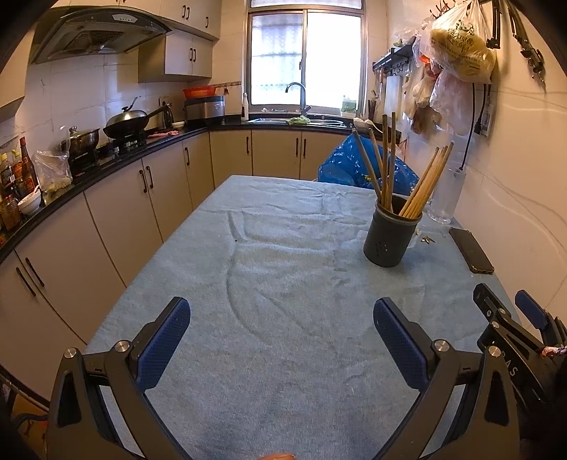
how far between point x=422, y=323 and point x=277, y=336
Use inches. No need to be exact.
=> 8 inches
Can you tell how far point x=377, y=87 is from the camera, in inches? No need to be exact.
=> 56 inches
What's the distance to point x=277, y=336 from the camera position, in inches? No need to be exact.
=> 9 inches
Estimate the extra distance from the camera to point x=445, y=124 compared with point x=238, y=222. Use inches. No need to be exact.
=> 9 inches
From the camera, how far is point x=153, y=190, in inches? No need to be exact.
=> 41 inches
